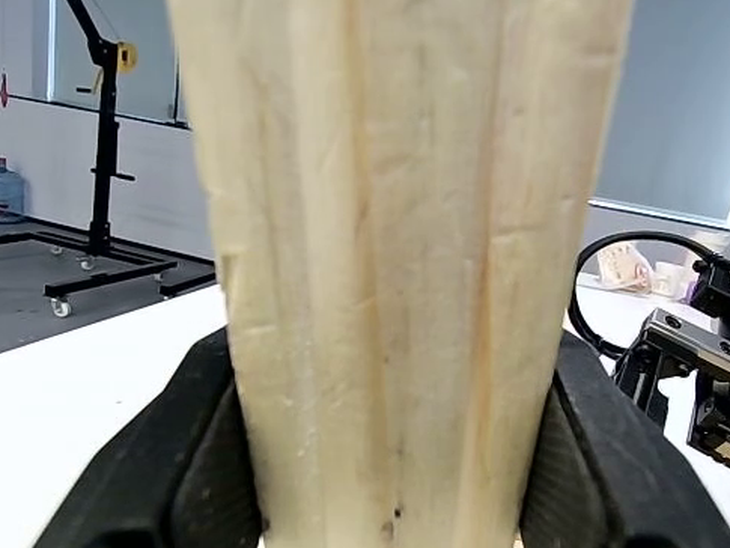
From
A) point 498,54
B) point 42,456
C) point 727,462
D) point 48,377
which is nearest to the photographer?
point 498,54

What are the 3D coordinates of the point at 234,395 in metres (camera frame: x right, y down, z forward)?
(-0.019, 0.017, 0.067)

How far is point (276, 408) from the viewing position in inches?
2.51

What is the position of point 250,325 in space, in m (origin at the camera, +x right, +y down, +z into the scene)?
(-0.015, 0.007, 0.060)

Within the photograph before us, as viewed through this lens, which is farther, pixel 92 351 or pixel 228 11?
pixel 92 351

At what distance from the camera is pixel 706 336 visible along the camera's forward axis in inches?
6.57

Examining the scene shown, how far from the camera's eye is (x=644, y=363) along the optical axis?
171 millimetres

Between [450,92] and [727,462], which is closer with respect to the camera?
[450,92]

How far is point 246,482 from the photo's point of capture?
69 millimetres

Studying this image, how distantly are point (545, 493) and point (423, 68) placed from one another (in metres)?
0.06

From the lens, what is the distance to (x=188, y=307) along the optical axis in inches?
22.42

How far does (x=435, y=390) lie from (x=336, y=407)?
0.044ft

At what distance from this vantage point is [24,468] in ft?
0.94

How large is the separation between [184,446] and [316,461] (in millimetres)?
18

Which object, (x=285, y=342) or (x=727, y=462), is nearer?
(x=285, y=342)

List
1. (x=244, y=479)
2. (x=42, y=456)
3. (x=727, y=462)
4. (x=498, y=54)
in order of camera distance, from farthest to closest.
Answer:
(x=42, y=456) → (x=727, y=462) → (x=244, y=479) → (x=498, y=54)

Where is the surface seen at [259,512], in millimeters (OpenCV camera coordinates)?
(-17, 38, 74)

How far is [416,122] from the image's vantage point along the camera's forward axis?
0.05 m

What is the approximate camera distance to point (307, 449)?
65mm

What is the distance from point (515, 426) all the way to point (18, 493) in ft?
1.02

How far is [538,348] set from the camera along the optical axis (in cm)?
5.9

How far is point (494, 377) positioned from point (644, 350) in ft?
0.48
